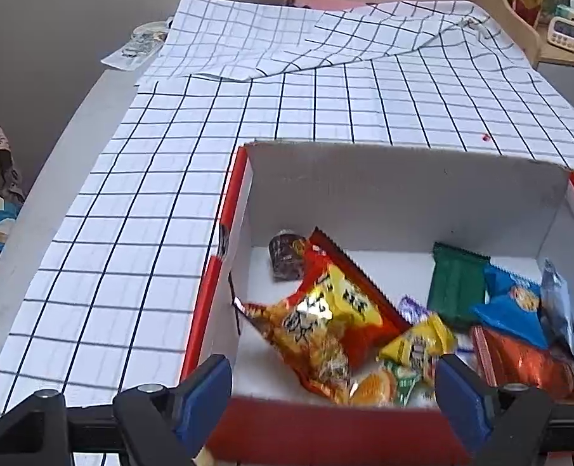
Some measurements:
The straight-line distance between the green bar at x=456, y=281 and the blue pack at x=514, y=310 is 66 millimeters.
The straight-line distance between the red-yellow bag at x=326, y=310 and the orange-red pack at x=529, y=364 is 141 millimeters.
The straight-line distance between point x=384, y=168 and the small yellow pack at x=418, y=345 is 148 millimeters.
The straight-line distance between point x=483, y=347 and the red-and-white cardboard box at x=339, y=440 is 125 millimeters.
The straight-line distance between point x=328, y=433 and point x=245, y=93 is 541 millimeters.
The straight-line distance between point x=337, y=352 and point x=37, y=252 is 322 millimeters.
